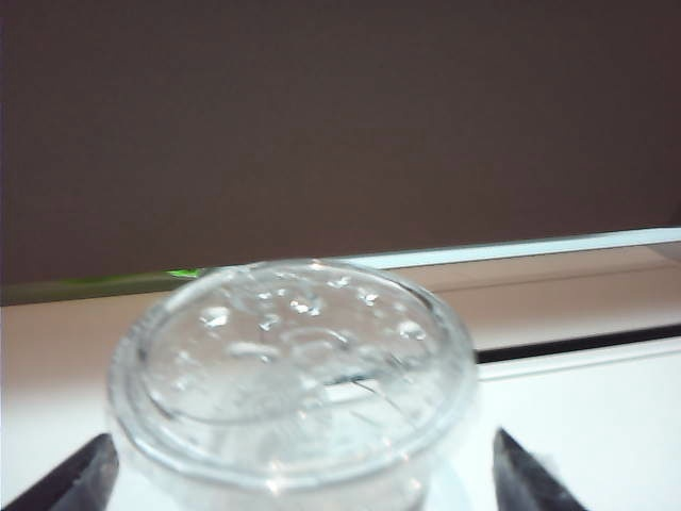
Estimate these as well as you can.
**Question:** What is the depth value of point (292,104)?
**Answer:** Approximately 35.1 centimeters.

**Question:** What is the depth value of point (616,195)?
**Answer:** Approximately 44.6 centimeters.

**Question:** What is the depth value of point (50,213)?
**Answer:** Approximately 35.5 centimeters.

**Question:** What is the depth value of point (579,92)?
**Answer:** Approximately 39.0 centimeters.

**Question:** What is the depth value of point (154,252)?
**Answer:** Approximately 38.6 centimeters.

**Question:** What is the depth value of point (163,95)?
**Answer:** Approximately 33.2 centimeters.

